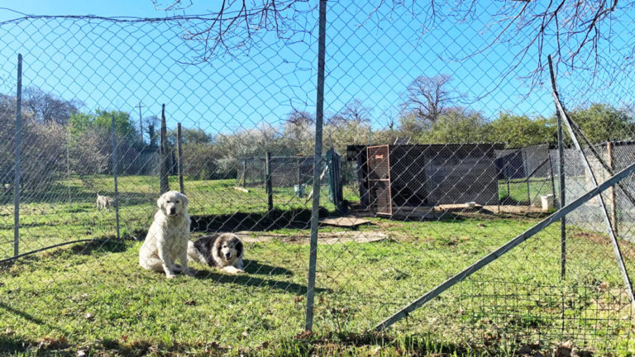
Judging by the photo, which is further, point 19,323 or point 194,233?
point 194,233

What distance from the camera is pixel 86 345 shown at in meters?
2.71

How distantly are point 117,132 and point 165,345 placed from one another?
6611mm

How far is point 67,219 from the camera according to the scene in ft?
28.4

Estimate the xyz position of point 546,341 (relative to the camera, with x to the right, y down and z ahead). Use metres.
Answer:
(1.61, 1.15, 2.69)

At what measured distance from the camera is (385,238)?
7.88m

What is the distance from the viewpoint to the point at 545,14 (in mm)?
3834

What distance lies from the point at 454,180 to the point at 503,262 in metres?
7.50

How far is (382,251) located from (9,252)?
5.75 m

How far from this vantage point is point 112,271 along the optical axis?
511 cm

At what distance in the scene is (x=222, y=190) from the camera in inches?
358

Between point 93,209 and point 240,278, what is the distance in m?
7.33

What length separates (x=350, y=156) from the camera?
13906 millimetres

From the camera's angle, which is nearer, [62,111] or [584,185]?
[62,111]

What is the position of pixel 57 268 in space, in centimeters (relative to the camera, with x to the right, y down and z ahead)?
(-354, 123, 519)

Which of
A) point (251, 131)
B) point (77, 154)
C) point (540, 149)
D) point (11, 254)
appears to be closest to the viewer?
point (251, 131)

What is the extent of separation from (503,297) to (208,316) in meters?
2.79

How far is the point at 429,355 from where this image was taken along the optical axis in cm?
246

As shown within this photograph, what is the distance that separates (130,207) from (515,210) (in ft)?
35.5

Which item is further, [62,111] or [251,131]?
[62,111]

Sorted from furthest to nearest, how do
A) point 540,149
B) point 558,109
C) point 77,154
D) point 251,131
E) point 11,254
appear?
point 540,149
point 77,154
point 11,254
point 558,109
point 251,131

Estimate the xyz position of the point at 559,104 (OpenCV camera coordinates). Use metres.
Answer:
(2.48, -0.76, 3.92)

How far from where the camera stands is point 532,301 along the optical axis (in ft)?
12.0
